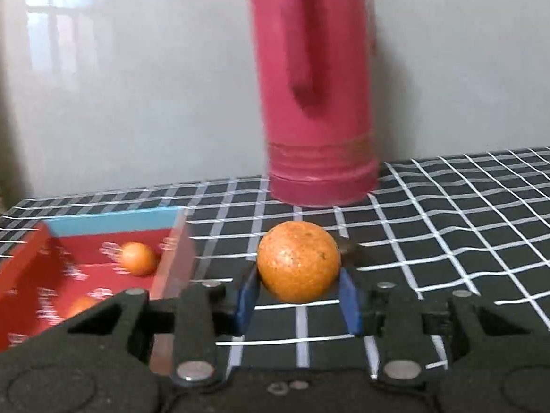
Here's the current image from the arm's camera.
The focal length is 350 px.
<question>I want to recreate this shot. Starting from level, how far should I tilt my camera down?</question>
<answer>26 deg</answer>
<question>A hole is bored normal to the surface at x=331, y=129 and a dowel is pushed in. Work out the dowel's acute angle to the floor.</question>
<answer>1 deg</answer>
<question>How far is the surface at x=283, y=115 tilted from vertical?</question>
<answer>4 deg</answer>
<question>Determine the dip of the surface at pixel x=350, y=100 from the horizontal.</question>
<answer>90 deg</answer>
